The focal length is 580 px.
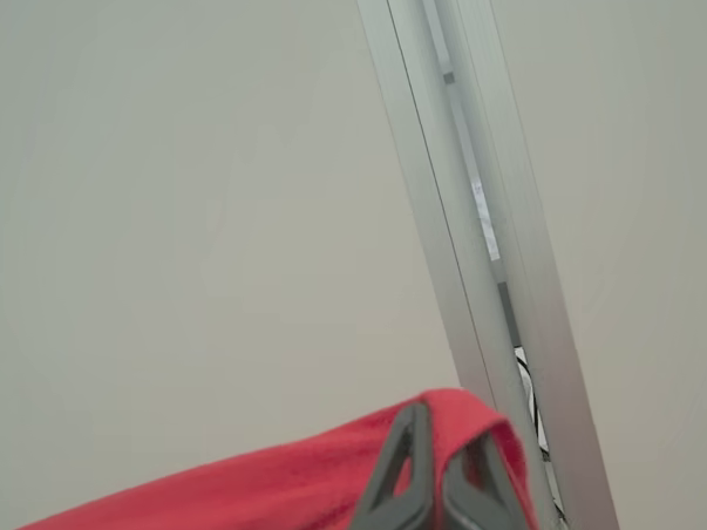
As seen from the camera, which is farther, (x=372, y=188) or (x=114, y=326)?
(x=114, y=326)

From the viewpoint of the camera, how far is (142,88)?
0.467m

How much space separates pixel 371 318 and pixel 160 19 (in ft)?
0.881

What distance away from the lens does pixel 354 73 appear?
0.392 meters

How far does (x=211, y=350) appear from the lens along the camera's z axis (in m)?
0.446

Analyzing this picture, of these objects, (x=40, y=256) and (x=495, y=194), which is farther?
(x=40, y=256)

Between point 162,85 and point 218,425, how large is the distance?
9.97 inches

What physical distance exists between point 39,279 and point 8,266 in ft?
0.122

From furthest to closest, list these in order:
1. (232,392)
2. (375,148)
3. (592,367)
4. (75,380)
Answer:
(75,380) > (232,392) > (375,148) > (592,367)

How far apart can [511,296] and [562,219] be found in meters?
0.055

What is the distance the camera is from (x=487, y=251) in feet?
1.194

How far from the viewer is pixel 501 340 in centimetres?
35.8

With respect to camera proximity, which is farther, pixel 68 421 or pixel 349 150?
pixel 68 421

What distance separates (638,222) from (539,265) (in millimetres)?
62

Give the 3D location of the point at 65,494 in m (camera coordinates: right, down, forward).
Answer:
(-0.245, 0.197, 0.514)

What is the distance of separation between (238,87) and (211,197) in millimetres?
79

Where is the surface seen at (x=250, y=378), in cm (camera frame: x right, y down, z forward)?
(-7.4, 8.3, 43.1)

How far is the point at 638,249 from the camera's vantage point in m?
0.320

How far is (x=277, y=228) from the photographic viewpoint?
1.383ft

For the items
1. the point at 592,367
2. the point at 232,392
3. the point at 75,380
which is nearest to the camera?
the point at 592,367

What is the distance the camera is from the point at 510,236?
1.170 feet

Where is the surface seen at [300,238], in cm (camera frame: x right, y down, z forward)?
(-3.5, -1.7, 41.3)

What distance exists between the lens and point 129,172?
0.475m
